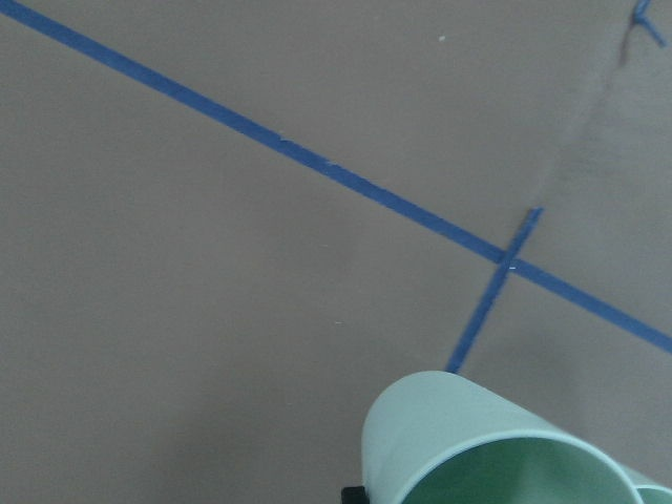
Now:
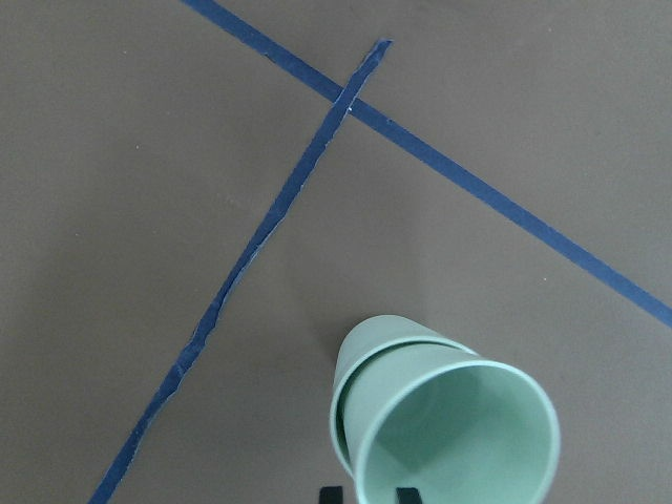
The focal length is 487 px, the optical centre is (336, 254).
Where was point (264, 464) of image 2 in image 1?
out of view
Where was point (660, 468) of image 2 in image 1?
out of view
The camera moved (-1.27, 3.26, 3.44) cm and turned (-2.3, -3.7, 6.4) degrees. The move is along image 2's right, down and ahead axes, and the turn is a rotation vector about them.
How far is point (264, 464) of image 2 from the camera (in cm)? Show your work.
Same point in image 1: out of view, so can't triangulate
Estimated depth ≈ 30.0 cm
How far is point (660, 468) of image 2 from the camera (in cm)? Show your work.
Same point in image 1: out of view, so can't triangulate
Estimated depth ≈ 32.1 cm
